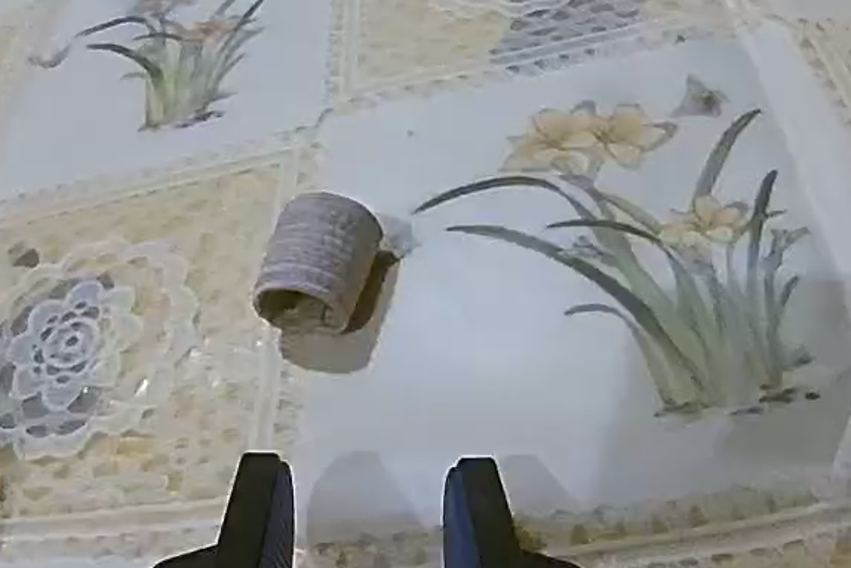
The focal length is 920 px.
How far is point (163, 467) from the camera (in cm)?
15.8
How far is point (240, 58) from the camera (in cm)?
23.4
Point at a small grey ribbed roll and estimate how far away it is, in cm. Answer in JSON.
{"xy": [328, 238], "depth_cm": 16.7}
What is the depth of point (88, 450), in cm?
16.6
